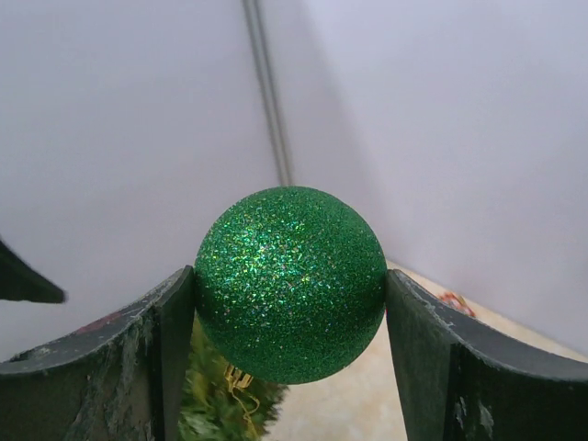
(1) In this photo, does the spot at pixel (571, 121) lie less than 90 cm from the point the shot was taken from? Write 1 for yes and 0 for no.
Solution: 1
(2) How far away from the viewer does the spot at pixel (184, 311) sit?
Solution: 12.5 cm.
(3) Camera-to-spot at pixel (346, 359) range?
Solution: 13.7 cm.
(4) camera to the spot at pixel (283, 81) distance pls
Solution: 87.4 cm.
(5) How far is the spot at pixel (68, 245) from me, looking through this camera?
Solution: 73.0 cm.
